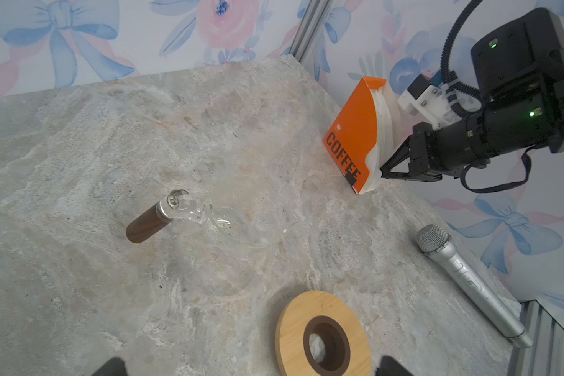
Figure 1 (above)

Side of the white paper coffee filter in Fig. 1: right.
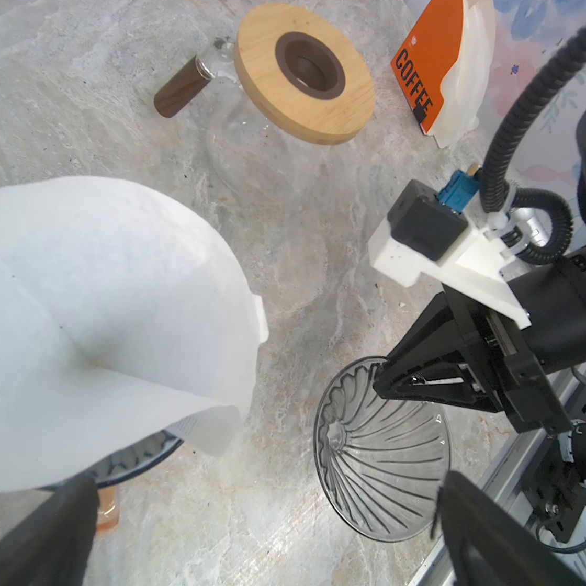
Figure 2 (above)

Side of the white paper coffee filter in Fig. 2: left.
